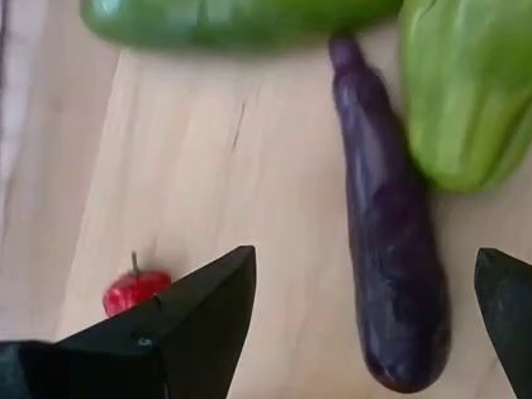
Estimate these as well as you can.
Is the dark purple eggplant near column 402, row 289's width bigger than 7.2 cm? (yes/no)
No.
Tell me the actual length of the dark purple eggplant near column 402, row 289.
Approximately 14.3 cm.
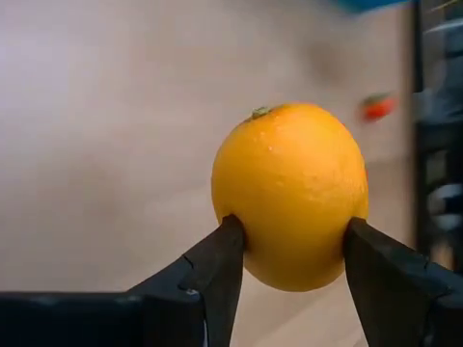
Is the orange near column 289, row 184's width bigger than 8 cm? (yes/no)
No.
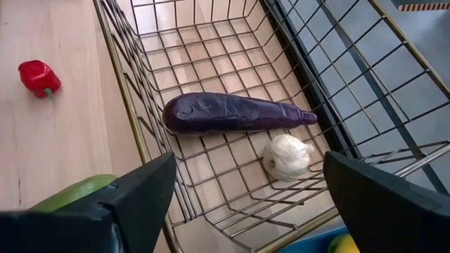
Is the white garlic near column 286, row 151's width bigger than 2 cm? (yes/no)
Yes.
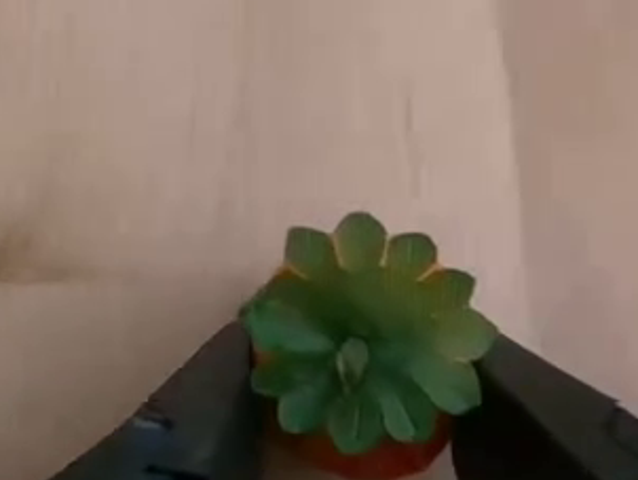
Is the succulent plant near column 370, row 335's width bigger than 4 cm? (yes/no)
No.
